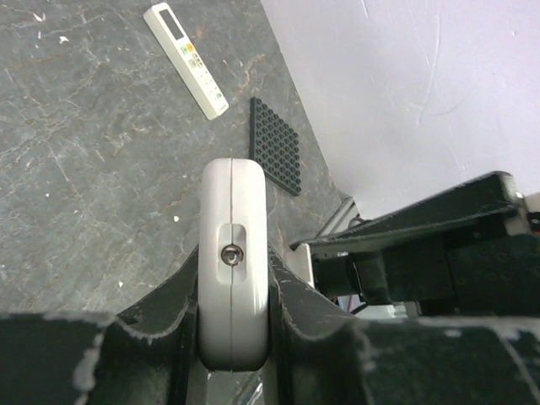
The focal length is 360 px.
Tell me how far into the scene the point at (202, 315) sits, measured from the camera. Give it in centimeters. approx. 8.5 centimeters
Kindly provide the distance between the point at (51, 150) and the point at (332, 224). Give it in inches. approx. 21.0 inches
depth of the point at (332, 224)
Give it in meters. approx. 0.719 meters
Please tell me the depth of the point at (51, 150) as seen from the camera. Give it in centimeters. approx. 28.6 centimeters
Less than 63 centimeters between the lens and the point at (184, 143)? yes
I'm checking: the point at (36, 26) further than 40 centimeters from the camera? no
